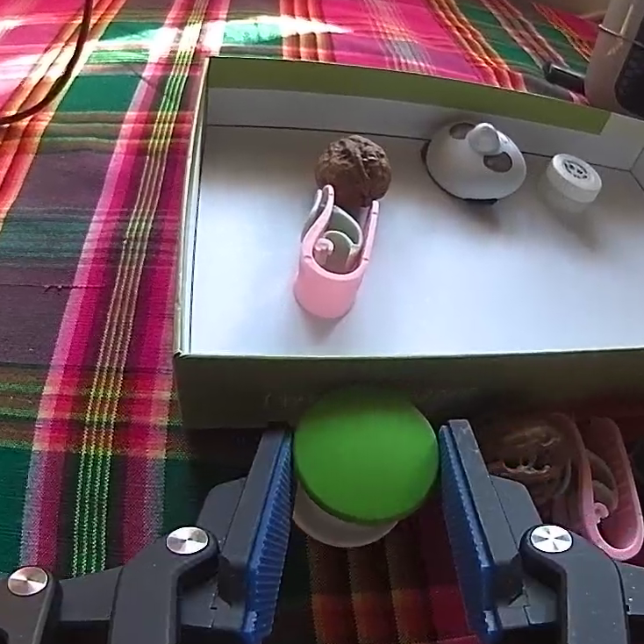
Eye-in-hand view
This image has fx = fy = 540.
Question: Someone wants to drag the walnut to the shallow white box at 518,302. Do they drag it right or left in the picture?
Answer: right

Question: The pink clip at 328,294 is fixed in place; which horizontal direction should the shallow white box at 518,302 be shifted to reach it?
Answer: left

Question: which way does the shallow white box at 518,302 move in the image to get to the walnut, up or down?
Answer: up

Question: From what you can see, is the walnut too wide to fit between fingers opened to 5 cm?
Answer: no

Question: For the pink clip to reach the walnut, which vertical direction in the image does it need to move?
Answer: up

